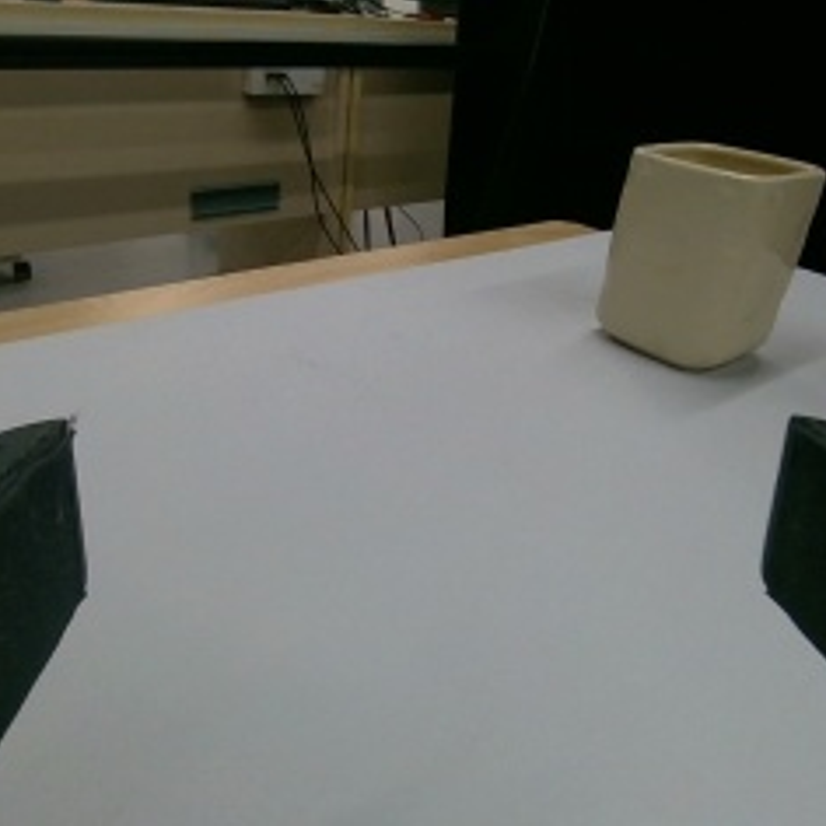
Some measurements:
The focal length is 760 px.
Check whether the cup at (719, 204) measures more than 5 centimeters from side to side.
yes
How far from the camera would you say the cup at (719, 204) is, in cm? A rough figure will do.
38
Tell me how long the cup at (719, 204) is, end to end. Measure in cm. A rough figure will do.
13
